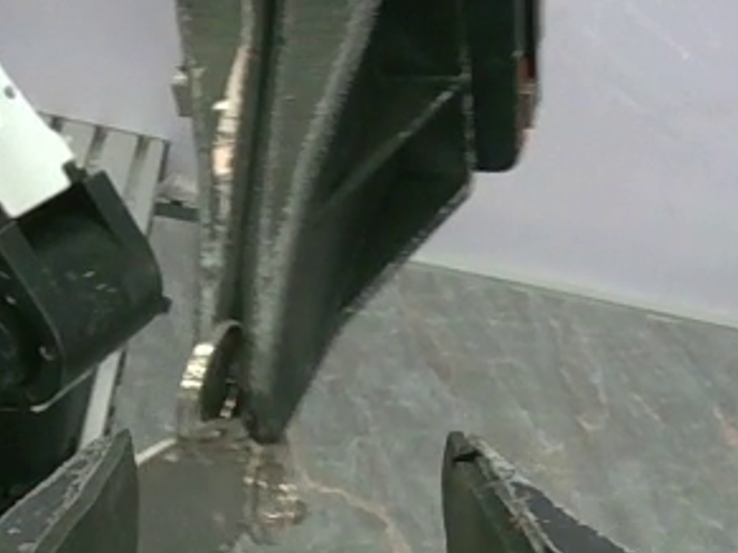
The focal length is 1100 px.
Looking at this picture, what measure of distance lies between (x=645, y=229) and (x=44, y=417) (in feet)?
1.643

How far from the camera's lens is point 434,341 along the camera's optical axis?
2.206 ft

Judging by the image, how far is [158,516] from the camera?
191 millimetres

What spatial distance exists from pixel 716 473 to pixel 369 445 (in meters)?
0.213

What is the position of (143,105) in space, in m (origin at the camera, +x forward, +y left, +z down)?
(0.742, 0.154, -0.115)

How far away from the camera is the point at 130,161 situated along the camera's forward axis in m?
0.730

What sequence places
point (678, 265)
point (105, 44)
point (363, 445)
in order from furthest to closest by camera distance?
point (678, 265) > point (105, 44) > point (363, 445)

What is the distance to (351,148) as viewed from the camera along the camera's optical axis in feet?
0.638

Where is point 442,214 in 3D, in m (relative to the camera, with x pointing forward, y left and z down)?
(0.223, -0.014, -0.012)

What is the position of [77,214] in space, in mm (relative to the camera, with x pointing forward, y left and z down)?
(426, 115, -24)

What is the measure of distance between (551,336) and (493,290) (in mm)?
51

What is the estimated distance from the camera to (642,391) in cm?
68.7

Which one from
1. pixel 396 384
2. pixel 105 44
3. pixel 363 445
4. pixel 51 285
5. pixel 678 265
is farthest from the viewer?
pixel 678 265

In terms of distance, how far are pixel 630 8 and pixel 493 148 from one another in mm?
526

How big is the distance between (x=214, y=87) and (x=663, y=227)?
67.6 cm

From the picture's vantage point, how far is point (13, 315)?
39.8cm

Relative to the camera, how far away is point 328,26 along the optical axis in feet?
0.582

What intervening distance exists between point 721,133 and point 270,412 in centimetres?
65.7

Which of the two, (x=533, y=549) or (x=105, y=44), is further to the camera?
(x=105, y=44)

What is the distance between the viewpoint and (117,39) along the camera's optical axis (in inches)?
28.07

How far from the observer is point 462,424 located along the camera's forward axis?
0.618m

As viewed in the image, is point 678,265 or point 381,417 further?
point 678,265

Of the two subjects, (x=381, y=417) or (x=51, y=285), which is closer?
(x=51, y=285)
